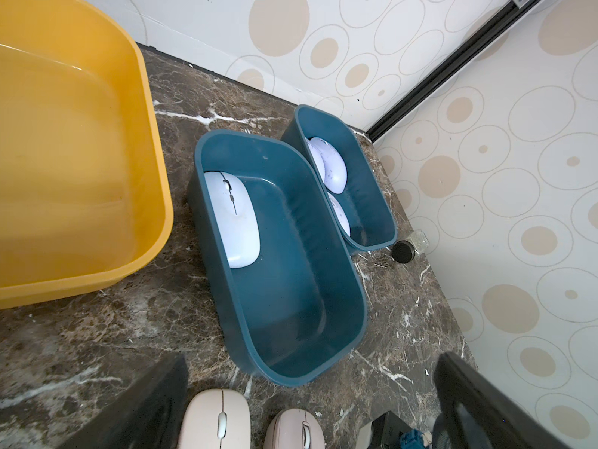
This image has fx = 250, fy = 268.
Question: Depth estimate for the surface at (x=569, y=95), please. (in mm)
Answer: Approximately 469 mm.

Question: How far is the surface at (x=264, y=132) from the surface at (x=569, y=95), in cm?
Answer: Around 59.7 cm, point to point.

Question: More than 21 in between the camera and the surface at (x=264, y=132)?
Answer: no

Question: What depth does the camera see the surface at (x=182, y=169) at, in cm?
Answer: Somewhere near 29.7 cm.

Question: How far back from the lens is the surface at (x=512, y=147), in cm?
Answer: Estimated at 53.5 cm.

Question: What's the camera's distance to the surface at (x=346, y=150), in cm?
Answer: It's roughly 48.9 cm from the lens.

